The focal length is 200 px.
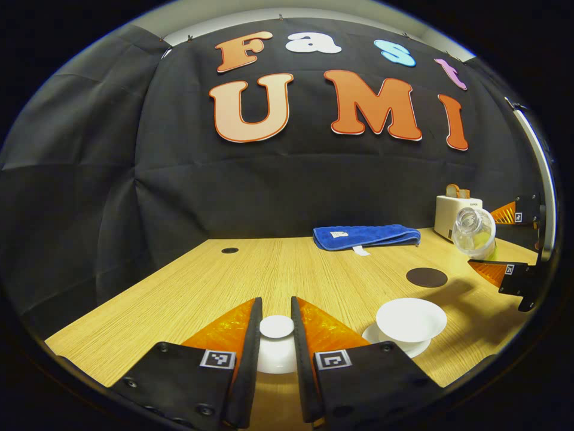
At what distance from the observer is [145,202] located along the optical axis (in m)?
0.583

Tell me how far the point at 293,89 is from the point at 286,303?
0.729 meters

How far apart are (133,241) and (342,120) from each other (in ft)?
2.979

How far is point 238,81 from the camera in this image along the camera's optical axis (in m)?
0.537

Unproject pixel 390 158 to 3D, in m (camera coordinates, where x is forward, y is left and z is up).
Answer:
(0.610, -0.388, 0.238)

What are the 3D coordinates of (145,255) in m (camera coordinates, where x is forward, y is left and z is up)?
(0.591, 0.556, -0.177)

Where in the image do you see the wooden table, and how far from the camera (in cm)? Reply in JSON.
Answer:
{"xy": [250, 275], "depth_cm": 42.6}

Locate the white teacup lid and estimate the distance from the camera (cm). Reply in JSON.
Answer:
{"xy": [275, 335], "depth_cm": 9.1}

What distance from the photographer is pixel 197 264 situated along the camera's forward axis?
1.592 ft

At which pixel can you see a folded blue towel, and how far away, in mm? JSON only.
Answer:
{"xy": [366, 236], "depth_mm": 596}

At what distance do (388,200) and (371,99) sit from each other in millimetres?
446

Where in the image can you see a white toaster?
(452, 214)

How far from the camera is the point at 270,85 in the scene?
541 millimetres

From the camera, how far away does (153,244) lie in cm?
62.6

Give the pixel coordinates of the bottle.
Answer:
(473, 232)

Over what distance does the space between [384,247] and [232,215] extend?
0.549m

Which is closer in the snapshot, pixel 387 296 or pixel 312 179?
pixel 387 296

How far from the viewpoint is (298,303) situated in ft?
0.412

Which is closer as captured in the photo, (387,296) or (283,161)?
(387,296)

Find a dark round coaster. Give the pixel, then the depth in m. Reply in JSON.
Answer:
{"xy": [426, 277], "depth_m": 0.323}

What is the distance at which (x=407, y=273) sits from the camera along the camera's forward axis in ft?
1.197

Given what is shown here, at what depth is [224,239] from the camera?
721 mm

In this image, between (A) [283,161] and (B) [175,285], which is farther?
(A) [283,161]
